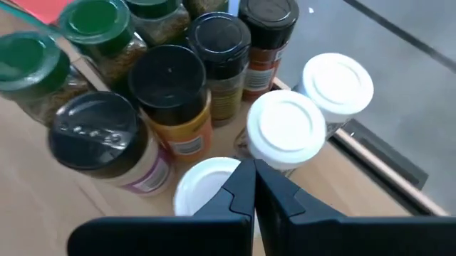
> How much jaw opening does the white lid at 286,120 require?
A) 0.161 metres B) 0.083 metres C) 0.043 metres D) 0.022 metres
C) 0.043 metres
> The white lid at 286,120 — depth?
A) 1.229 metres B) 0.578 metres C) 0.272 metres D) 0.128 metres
D) 0.128 metres
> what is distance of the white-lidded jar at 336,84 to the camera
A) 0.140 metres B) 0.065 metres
A) 0.140 metres
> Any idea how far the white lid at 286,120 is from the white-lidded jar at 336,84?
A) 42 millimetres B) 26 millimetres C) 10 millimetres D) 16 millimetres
A) 42 millimetres
